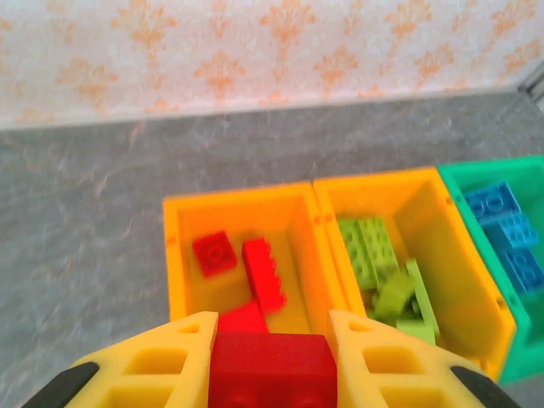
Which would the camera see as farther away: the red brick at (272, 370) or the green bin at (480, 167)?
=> Farther: the green bin
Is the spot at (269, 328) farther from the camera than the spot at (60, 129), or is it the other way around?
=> The farther one is the spot at (60, 129).
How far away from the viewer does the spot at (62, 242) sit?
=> Roughly 30.7 centimetres from the viewpoint.
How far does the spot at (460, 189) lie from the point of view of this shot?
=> The camera is 32.2 centimetres from the spot at (460, 189).
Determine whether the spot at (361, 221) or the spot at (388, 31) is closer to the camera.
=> I'd say the spot at (361, 221).
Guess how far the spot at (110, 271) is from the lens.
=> Depth: 30.0 centimetres.
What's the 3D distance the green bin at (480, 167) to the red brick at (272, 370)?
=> About 31.4 centimetres, straight-line.
